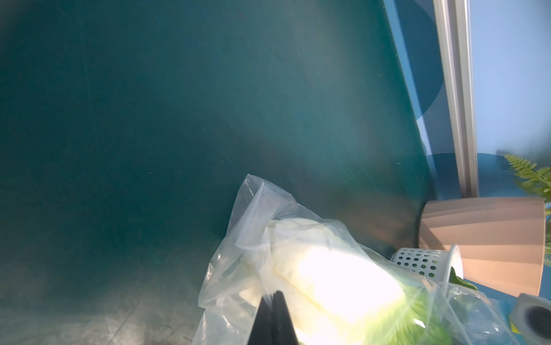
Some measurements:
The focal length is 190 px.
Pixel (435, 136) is one inch above the tabletop.
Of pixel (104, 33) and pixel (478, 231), pixel (104, 33) is lower.
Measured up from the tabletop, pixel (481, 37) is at four inches.
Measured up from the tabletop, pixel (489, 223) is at five inches.
